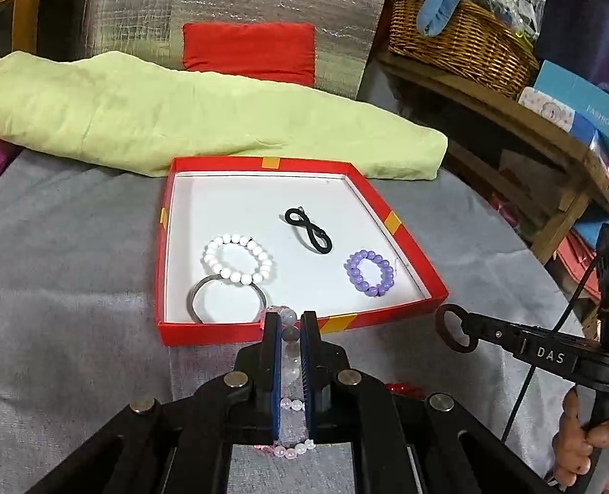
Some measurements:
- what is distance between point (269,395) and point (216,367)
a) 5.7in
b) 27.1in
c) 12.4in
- a) 5.7in
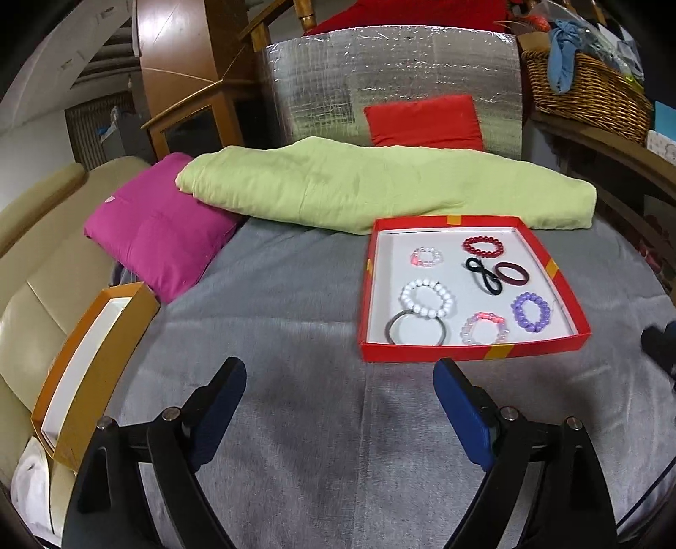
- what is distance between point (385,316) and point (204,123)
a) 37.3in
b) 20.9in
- a) 37.3in
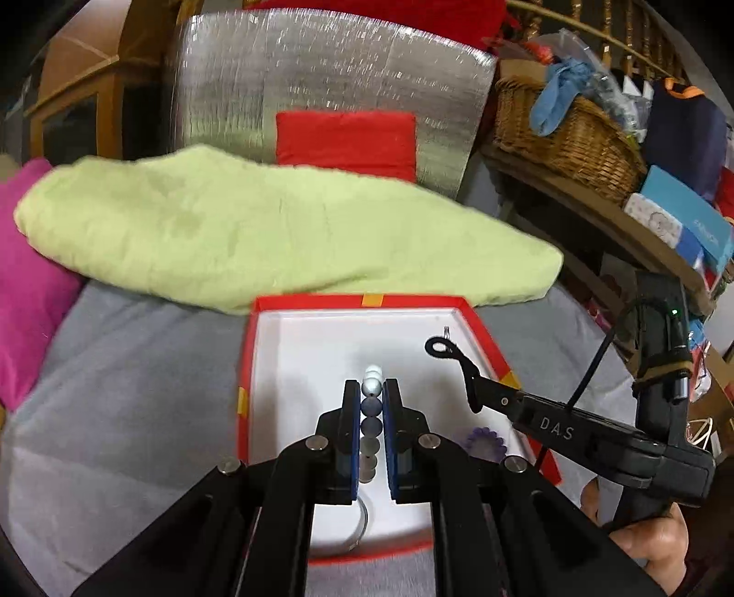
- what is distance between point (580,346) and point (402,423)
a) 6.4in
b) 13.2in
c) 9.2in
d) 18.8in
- d) 18.8in
